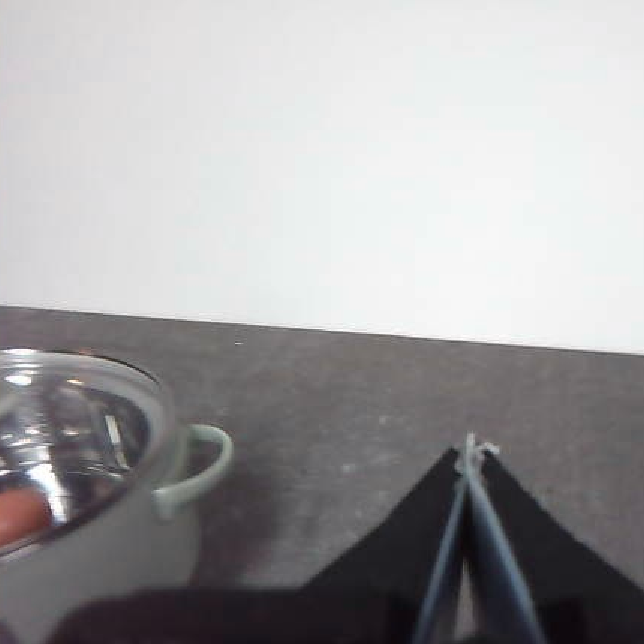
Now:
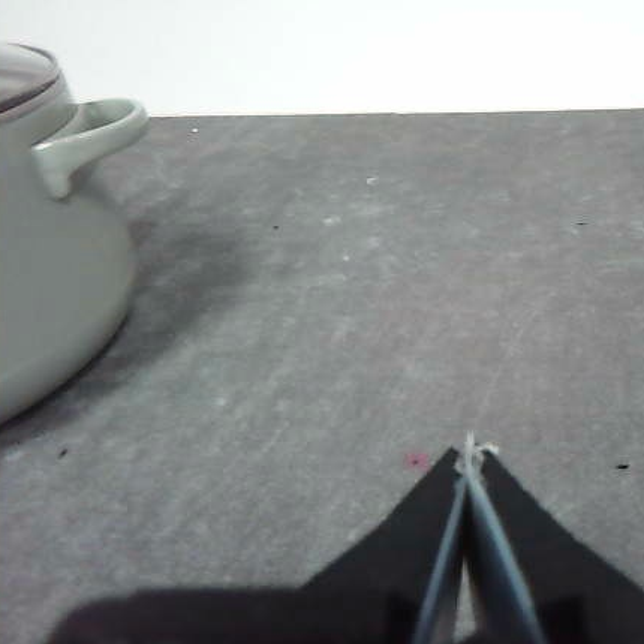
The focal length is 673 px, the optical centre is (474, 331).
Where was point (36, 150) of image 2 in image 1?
[157, 492]
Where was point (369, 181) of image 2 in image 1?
[381, 421]
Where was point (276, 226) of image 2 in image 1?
[304, 471]
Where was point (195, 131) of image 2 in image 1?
[238, 344]
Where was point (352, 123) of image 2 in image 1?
[370, 346]
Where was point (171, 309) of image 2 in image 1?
[220, 562]
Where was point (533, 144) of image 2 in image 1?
[518, 388]
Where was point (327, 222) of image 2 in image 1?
[345, 469]
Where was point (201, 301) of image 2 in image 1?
[244, 555]
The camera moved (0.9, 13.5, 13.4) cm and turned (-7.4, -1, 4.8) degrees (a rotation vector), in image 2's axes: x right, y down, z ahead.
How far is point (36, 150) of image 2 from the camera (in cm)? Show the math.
In image 1: (157, 492)
Lens distortion: small
Corrected for the turn = (157, 492) rotated by (7.4, 1, -4.8) degrees = (189, 426)
Disparity in y = 426 − 150 = 276 px
Pixels from centre = 426 − 331 = 95 px
Depth = (focal length × move down − pixels from centre × move ahead) ÷ disparity = (673 × 13.5 − 95 × 13.4) ÷ 276 = (9085.5 − 1273) ÷ 276 = 7812.5 ÷ 276 = 28.3 cm
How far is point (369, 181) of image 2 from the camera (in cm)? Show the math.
In image 1: (381, 421)
Lens distortion: small
Corrected for the turn = (381, 421) rotated by (7.4, 1, -4.8) degrees = (398, 340)
Disparity in y = 340 − 181 = 159 px
Pixels from centre = 340 − 331 = 9 px
Depth = (focal length × move down − pixels from centre × move ahead) ÷ disparity = (673 × 13.5 − 9 × 13.4) ÷ 159 = (9085.5 − 120.6) ÷ 159 = 8964.9 ÷ 159 = 56.4 cm
